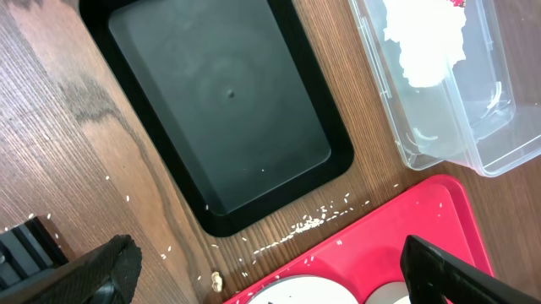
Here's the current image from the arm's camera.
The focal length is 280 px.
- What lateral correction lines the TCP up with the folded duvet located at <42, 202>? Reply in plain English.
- I can't spot any folded duvet.
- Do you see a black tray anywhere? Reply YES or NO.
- YES.
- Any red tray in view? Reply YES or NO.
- YES.
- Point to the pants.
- The camera can't see the pants from here.
